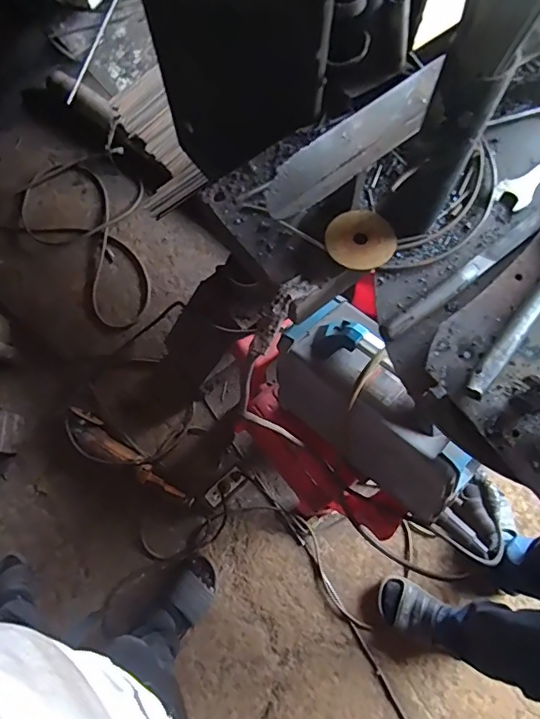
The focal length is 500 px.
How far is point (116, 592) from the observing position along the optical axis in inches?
47.32

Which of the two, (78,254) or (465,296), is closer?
(465,296)

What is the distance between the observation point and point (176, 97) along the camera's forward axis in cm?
75.0

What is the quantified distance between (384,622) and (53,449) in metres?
0.927

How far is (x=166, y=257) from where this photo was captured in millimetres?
1421

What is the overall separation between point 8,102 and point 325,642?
1749mm

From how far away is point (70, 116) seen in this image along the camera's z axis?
1.531 metres

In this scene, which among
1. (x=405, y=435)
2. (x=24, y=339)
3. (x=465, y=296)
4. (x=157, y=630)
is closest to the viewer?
(x=465, y=296)

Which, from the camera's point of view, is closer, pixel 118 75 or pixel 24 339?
pixel 118 75

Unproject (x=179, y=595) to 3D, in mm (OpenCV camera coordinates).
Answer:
(-207, 543, 1145)

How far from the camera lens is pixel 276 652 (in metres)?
1.172

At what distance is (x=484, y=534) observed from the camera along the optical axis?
45.36 inches

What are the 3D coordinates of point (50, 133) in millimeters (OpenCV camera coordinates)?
(-681, -699, 1540)

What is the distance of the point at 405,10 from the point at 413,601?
1124 millimetres

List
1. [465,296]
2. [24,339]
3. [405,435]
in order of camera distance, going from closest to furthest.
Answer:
[465,296], [405,435], [24,339]

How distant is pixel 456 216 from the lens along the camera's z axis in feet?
1.805

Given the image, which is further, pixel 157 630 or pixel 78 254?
pixel 78 254

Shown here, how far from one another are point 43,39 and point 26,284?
2.350ft

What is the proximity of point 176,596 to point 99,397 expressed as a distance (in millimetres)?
535

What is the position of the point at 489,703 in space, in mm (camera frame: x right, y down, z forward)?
(507, 793, 1147)

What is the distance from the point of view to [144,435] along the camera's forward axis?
1.292m

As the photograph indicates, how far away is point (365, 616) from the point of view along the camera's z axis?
3.917 feet

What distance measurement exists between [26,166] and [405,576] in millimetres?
1574
